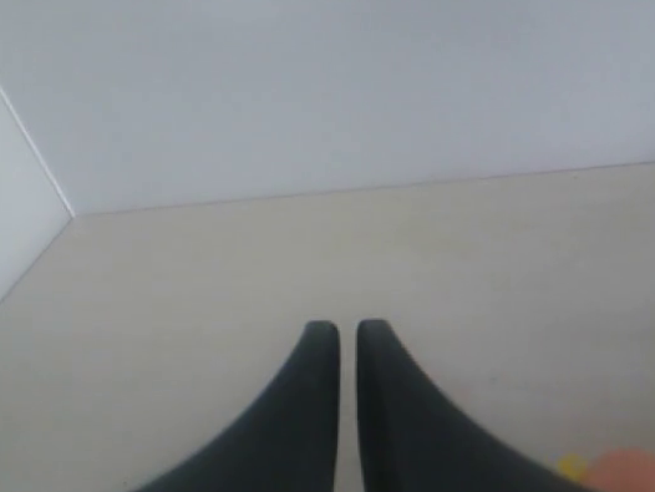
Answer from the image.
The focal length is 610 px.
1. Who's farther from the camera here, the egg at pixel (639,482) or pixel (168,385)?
pixel (168,385)
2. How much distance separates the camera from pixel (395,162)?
around 57.6 cm
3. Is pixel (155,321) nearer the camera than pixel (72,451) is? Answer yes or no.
no
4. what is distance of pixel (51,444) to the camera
around 43.0 cm
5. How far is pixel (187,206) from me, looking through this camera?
around 66.1 cm
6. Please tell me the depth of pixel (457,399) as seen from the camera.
around 37.6 cm
